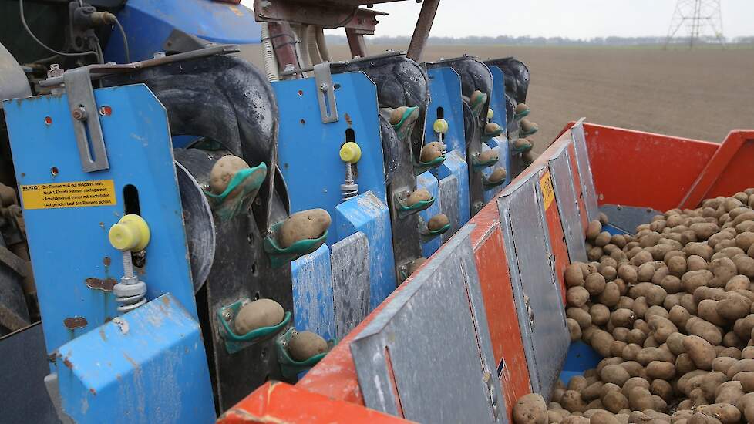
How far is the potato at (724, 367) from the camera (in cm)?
239.6
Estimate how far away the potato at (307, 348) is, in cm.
186.7
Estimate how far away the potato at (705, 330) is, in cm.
268.8
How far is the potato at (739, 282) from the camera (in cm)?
282.8
